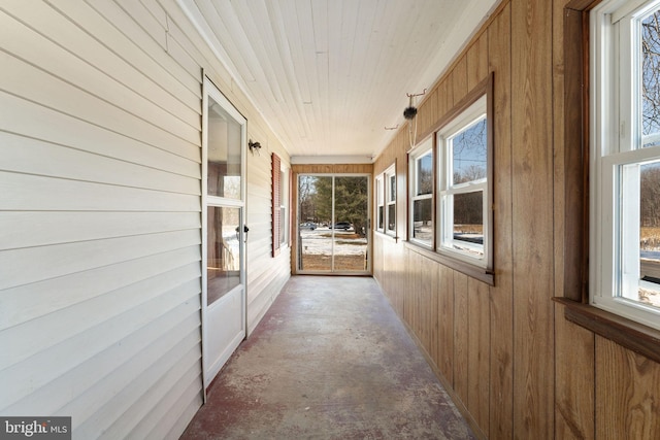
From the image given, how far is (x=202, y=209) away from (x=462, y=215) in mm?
1877

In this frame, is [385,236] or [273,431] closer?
[273,431]

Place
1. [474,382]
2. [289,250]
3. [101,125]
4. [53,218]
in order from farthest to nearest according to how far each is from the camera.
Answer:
1. [289,250]
2. [474,382]
3. [101,125]
4. [53,218]

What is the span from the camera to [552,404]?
1140 millimetres

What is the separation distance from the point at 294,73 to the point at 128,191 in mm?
1891

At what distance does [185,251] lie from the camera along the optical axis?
1.76m

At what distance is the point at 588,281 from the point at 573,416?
501mm

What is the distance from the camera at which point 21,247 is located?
2.80 feet

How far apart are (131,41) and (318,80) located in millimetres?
1732

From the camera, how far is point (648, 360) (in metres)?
0.80

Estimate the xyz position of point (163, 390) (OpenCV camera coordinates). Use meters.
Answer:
(-0.91, 0.93, 1.55)

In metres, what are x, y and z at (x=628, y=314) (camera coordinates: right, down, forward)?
(0.94, 0.30, 0.89)

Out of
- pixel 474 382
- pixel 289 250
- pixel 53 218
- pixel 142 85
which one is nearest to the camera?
pixel 53 218

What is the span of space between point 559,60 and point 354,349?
266cm

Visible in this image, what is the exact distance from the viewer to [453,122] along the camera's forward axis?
82.4 inches

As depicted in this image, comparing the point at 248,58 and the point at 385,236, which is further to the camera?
the point at 385,236

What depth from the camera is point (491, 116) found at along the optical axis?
158 cm

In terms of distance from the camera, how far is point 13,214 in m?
0.84

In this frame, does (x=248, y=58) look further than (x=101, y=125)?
Yes

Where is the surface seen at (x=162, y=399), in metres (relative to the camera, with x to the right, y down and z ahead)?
(-0.92, 0.98, 1.55)

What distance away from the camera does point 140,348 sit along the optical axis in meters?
1.37

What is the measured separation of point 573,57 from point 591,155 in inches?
14.4

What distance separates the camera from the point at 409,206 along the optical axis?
11.4 ft
